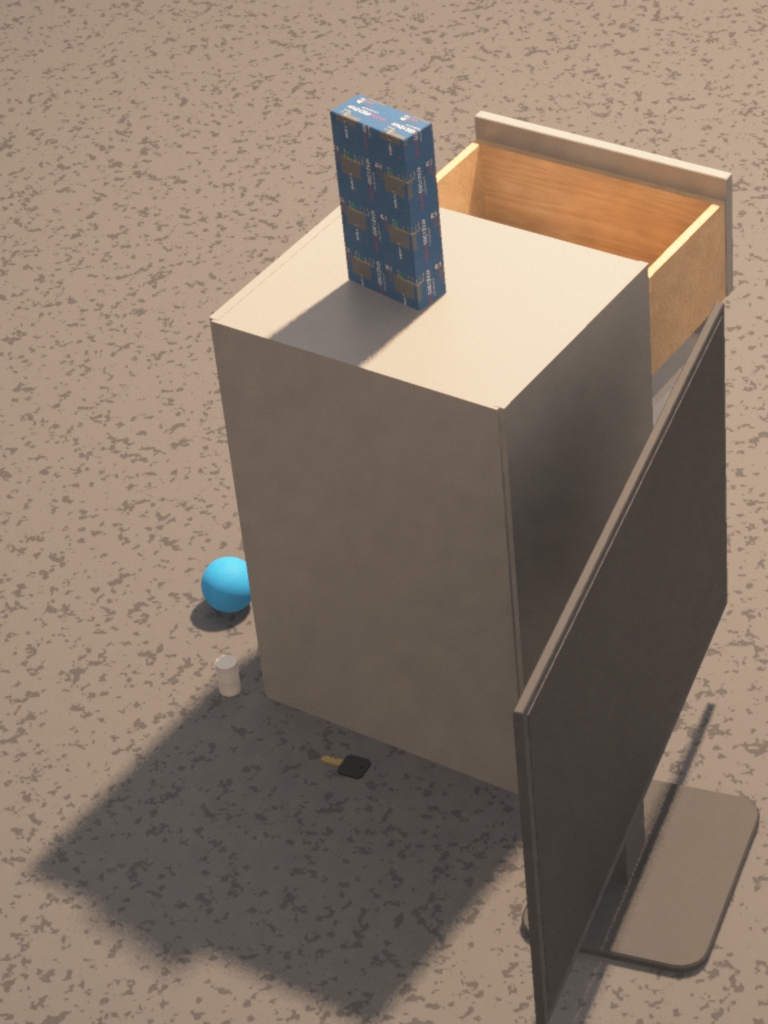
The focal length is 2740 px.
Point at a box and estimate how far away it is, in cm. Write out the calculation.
Position in the image: (389, 201)
Opposite edges: (379, 102), (401, 302)
Size in pixels = √((401 − 379)² + (302 − 102)²) = 201 px
Real size ≈ 18.0 cm
Depth = focal length × real size / size in pixels = 2740 × 18.0 / 201 = 245.4 cm
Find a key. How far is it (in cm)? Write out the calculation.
Position in the image: (349, 765)
Opposite edges: (322, 759), (366, 770)
Size in pixels = √((366 − 322)² + (770 − 759)²) = 45 px
Real size ≈ 4.5 cm
Depth = focal length × real size / size in pixels = 2740 × 4.5 / 45 = 274.0 cm
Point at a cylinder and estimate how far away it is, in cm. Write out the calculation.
Position in the image: (228, 675)
Opposite edges: (224, 655), (231, 695)
Size in pixels = √((231 − 224)² + (695 − 655)²) = 41 px
Real size ≈ 4.0 cm
Depth = focal length × real size / size in pixels = 2740 × 4.0 / 41 = 267.3 cm
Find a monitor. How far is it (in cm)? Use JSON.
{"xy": [629, 714], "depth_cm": 230.7}
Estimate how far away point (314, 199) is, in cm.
343.4
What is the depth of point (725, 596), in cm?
259.5
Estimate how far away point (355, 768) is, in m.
2.60
